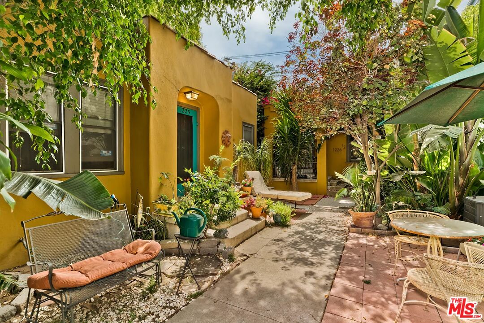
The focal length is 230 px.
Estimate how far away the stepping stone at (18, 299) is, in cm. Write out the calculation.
Edge pixels: (27, 288), (12, 305)
True span ≈ 29.2 cm
Apparent span = sqrt((27 - 12)^2 + (305 - 288)^2) = 23 px
Depth = focal length * true span / apparent span = 230 * 29.2 / 23 = 292.0 cm
